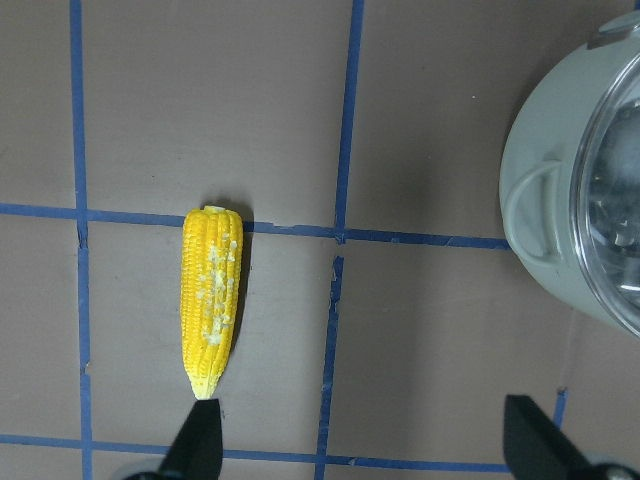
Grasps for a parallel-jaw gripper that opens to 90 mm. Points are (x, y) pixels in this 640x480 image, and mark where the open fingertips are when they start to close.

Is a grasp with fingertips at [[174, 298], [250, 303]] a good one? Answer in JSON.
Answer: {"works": true}

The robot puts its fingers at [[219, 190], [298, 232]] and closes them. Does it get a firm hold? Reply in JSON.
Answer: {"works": false, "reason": "slips"}

